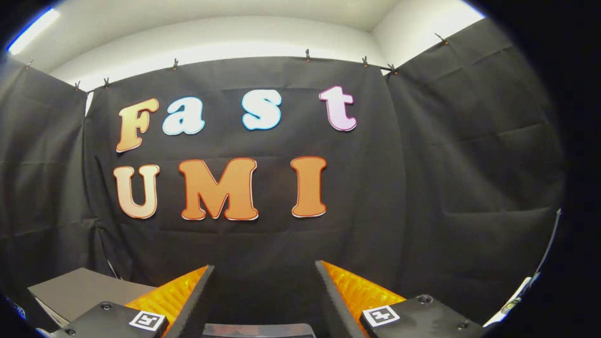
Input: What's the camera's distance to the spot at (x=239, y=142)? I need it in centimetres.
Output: 99.8 cm
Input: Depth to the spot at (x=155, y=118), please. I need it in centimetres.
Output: 100.1 cm
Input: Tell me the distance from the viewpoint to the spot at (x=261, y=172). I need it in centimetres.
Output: 97.0 cm
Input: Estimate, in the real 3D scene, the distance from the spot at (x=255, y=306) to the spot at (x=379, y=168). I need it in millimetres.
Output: 1102 mm
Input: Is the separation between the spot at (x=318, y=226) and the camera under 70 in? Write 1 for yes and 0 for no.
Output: 1
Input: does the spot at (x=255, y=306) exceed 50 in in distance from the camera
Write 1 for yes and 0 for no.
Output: 0
